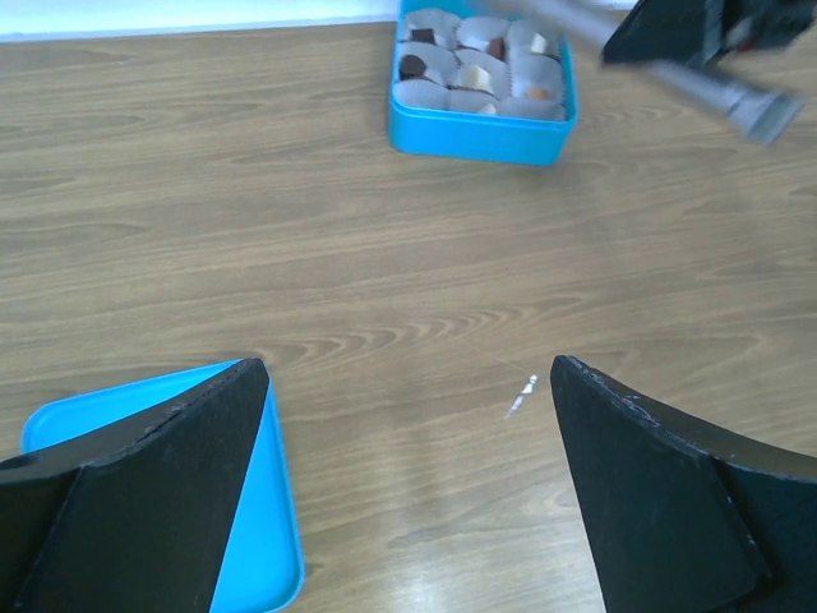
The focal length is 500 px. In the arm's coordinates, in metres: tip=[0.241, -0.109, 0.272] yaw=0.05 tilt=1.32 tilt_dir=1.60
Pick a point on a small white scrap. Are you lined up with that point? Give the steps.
Small white scrap: at (529, 388)
Going straight down, the gripper lands at: (387, 477)
Gap right in the image ≈ 0.122 m
Gap up in the image ≈ 0.073 m
Image right, in the arm's axes = (cos(yaw), sin(yaw)) = (cos(0.05), sin(0.05)) = (0.999, 0.050)
Image up, in the arm's axes = (-sin(yaw), cos(yaw)) = (-0.050, 0.999)
Move = gap right × image right + gap up × image up = 0.122 × (0.999, 0.050) + 0.073 × (-0.050, 0.999) = (0.118, 0.079) m
New position = tip + move = (0.241, -0.109) + (0.118, 0.079) = (0.359, -0.030) m
Distance to move = √(0.118² + 0.079²) = 0.142 m
Lined up (within 0.02 m)? 0.142 ≥ 0.02, so no
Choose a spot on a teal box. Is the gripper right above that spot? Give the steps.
Teal box: at (418, 130)
Going straight down, the gripper lands at: (387, 477)
Gap right in the image ≈ 0.026 m
Gap up in the image ≈ 0.320 m
Image right, in the arm's axes = (cos(yaw), sin(yaw)) = (cos(0.05), sin(0.05)) = (0.999, 0.050)
Image up, in the arm's axes = (-sin(yaw), cos(yaw)) = (-0.050, 0.999)
Move = gap right × image right + gap up × image up = 0.026 × (0.999, 0.050) + 0.320 × (-0.050, 0.999) = (0.010, 0.321) m
New position = tip + move = (0.241, -0.109) + (0.010, 0.321) = (0.251, 0.212) m
Distance to move = √(0.010² + 0.321²) = 0.321 m
Lined up (within 0.02 m)? 0.321 ≥ 0.02, so no
